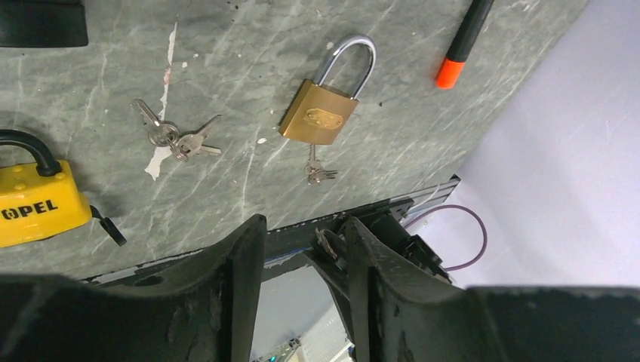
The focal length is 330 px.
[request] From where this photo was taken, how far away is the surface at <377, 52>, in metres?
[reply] Its depth is about 0.289 metres.
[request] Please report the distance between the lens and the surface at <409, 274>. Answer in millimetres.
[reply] Close to 83 millimetres.
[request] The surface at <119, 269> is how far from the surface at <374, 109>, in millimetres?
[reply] roughly 288 millimetres
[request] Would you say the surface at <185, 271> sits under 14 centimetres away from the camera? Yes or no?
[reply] yes
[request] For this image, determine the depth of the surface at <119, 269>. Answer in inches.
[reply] Maybe 11.2 inches.
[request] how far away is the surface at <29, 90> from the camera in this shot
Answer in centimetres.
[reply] Estimated at 15.9 centimetres.
